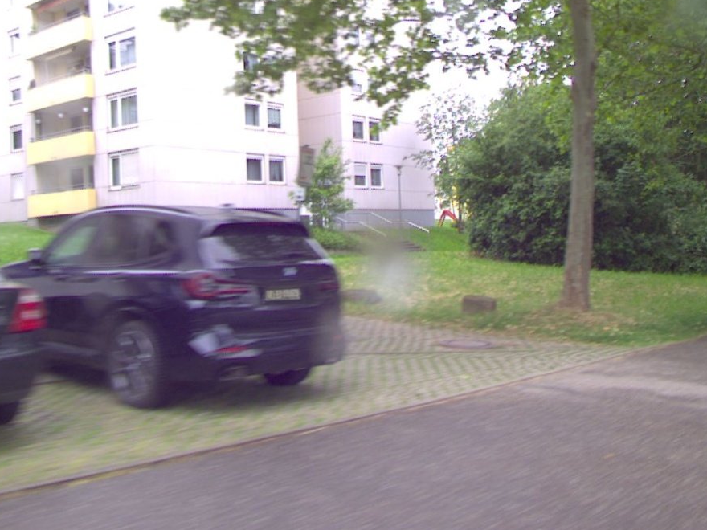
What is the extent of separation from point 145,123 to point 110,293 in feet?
94.4

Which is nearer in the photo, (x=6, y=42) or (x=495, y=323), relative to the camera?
(x=495, y=323)

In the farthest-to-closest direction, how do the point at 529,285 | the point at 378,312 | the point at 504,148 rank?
the point at 504,148 > the point at 529,285 > the point at 378,312

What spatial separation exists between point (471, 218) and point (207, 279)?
73.9ft

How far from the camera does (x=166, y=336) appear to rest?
6244mm

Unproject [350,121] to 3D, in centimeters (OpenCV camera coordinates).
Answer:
(-21, -786, 4521)

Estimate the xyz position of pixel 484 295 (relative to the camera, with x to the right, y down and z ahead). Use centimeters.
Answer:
(239, 54, 1508)

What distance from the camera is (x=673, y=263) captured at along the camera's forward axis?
80.3ft

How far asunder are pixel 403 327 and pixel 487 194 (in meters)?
15.9

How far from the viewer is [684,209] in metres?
27.7

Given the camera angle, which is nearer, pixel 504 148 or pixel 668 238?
pixel 668 238

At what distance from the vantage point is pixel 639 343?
1029cm

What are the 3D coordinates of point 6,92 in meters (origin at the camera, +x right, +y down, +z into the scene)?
(-19.70, -9.37, 43.16)

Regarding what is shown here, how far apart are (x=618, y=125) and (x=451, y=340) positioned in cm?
1588

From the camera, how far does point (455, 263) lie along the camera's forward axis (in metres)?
22.8

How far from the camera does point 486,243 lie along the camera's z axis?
93.9 feet

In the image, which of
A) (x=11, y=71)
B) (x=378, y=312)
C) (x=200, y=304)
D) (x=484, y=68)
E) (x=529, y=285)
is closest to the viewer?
(x=200, y=304)

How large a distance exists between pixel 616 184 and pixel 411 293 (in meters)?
11.8

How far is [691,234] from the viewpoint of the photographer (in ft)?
82.9

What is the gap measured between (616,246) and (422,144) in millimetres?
27992

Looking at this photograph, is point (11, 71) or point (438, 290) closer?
point (438, 290)

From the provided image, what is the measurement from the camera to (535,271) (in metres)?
20.1

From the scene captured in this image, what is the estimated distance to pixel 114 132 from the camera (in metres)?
35.4
